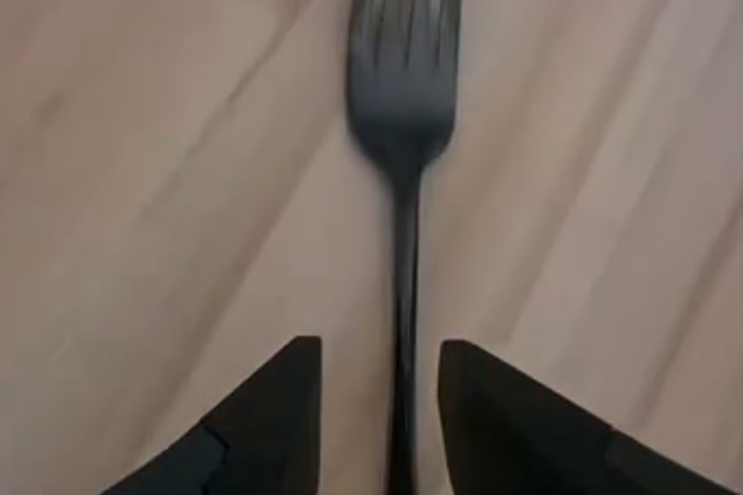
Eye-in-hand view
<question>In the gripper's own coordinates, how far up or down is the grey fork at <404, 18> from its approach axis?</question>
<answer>Up: 5.1 cm.</answer>
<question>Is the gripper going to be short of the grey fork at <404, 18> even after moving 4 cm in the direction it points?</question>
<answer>Yes.</answer>
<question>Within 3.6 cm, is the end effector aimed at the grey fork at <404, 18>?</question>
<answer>No.</answer>
